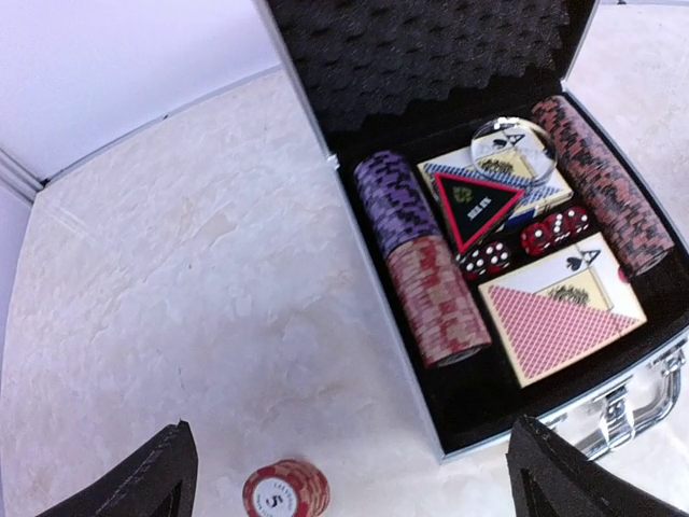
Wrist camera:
Q1. If you stretched a string from the surface at x=164, y=333 straight to the red deck @ x=560, y=323, how long would it be?
A: 28cm B: 17cm
A1. A

Q2. If you stretched a string from the blue deck @ x=452, y=164 straight to the red triangle @ x=474, y=207, how long would it be?
A2. 5cm

Q3. Which is at a greater distance from the camera, the red triangle @ x=474, y=207 or the red deck @ x=560, y=323?
A: the red deck B: the red triangle
A3. B

